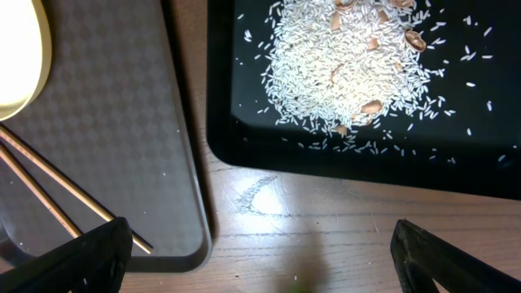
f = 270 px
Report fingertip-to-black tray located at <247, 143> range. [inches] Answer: approximately 6.5 in
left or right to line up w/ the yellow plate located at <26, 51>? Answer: left
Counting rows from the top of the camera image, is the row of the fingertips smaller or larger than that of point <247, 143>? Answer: larger
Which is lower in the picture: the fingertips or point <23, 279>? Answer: point <23, 279>
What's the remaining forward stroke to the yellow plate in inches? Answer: approximately 7.8 in
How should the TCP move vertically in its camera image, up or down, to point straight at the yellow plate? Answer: up
